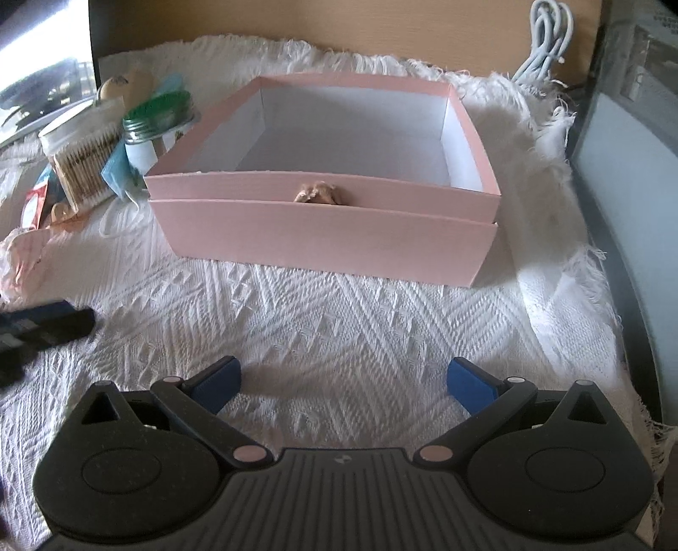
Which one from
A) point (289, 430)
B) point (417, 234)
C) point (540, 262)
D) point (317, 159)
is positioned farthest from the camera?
point (317, 159)

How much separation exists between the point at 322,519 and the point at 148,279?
198 mm

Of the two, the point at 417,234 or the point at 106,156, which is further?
the point at 106,156

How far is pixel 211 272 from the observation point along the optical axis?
187 mm

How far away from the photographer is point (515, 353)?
15.0 cm

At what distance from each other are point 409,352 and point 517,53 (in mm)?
329

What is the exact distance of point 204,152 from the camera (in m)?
0.199

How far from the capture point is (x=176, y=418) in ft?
0.215

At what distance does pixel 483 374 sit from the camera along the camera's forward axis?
0.346ft

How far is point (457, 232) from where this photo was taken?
146mm

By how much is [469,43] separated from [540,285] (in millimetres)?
272

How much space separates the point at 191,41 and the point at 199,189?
0.337 m

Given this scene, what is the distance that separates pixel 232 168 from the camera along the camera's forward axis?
0.804ft

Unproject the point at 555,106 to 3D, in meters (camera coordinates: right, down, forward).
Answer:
(0.220, -0.189, 0.231)

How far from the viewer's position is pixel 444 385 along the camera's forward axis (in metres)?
0.142

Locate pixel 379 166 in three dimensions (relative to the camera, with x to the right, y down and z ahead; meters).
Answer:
(0.031, -0.103, 0.254)

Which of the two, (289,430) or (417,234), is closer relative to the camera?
(289,430)

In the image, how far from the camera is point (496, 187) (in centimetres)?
13.2

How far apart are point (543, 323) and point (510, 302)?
0.026 meters

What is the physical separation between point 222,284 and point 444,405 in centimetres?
14.2

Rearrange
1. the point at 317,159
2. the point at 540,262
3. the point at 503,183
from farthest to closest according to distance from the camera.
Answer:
the point at 317,159 → the point at 503,183 → the point at 540,262

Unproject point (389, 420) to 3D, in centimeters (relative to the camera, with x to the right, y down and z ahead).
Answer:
(2.1, 6.0, 13.3)

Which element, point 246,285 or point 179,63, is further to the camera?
point 179,63
